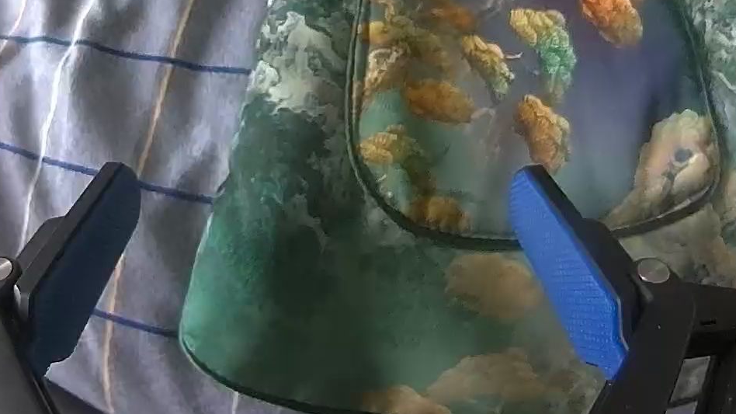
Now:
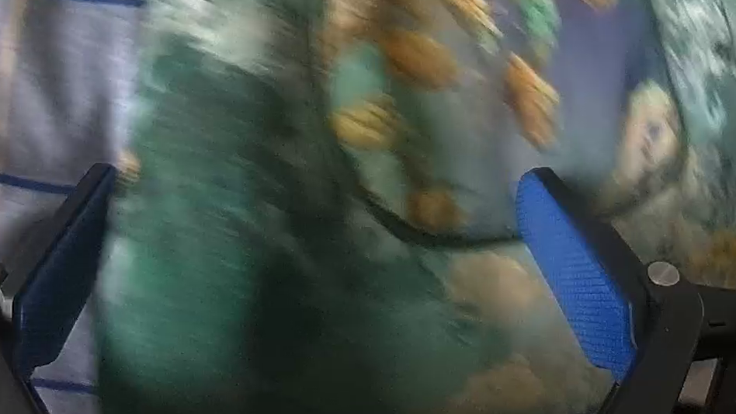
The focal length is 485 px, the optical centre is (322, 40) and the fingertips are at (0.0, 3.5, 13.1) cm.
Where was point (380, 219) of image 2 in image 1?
[392, 216]
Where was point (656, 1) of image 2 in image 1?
[703, 28]
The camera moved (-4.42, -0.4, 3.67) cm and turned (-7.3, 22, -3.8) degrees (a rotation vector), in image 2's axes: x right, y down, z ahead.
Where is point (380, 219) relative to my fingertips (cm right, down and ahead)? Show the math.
In image 1: (392, 216)
Lens distortion: small
Corrected for the turn = (392, 216) rotated by (7.3, -22, 3.8) degrees = (194, 149)
Disparity in x = 194 - 380 = -186 px
Pixels from centre = 194 - 322 = -128 px
Depth = (focal length * move right - pixels from centre * move ahead) / disparity = (485 * (-4.42) - (-128) * 3.67) / (-186) = (-2143.7 - (-469.76)) / (-186) = -1673.94 / (-186) = 9.0 cm
Right of the camera ~ 1.1 cm
Down from the camera ~ 3.5 cm
From the fingertips = (right, down, depth) - fingertips = (1.1, 3.5, 9.0) - (0.0, 3.5, 13.1) = (1.1, 0.0, -4.1) cm
Is that point where the fingertips would close? maybe
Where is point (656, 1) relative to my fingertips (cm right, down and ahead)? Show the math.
In image 1: (703, 28)
Lens distortion: too large to triangulate
Depth by eye ~ 15.9 cm
Right of the camera ~ 13.3 cm
Down from the camera ~ -1.5 cm
From the fingertips = (right, down, depth) - fingertips = (13.3, -1.5, 15.9) - (0.0, 3.5, 13.1) = (13.3, -5.0, 2.8) cm
Is that point where the fingertips would close? no
